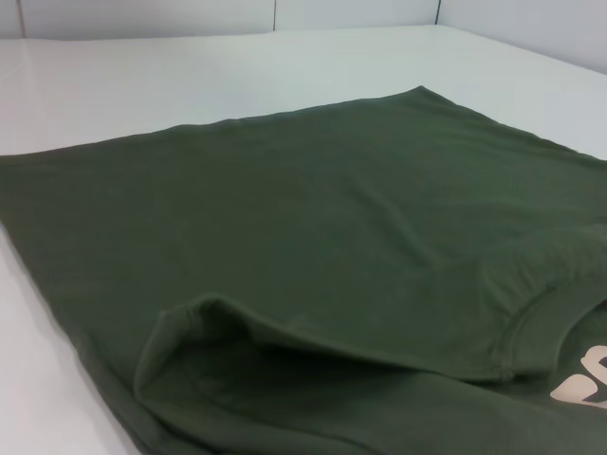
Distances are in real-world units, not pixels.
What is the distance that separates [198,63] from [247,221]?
439 mm

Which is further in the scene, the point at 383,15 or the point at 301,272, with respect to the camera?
the point at 383,15

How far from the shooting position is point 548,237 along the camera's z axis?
16.95 inches

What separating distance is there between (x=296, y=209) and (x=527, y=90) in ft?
1.687

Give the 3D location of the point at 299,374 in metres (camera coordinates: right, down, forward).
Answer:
(0.001, 0.070, 0.283)

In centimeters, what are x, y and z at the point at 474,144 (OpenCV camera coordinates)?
(18.2, -8.9, 59.6)

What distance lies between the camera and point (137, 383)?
26.8 cm

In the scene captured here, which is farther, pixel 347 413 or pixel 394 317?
pixel 394 317

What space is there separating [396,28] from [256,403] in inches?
39.33

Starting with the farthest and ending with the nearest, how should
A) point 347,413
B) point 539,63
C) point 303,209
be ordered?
point 539,63 → point 303,209 → point 347,413

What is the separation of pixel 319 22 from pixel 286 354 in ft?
2.841

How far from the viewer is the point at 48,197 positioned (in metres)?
0.423

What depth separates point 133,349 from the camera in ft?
0.951

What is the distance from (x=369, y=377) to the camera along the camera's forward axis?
0.286m

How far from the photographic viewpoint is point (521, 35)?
1062 mm

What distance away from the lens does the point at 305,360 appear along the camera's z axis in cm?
29.2

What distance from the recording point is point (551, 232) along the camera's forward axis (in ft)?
1.434

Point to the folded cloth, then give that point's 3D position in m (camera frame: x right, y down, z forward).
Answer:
[304, 218], at (0.006, -0.010, 0.429)
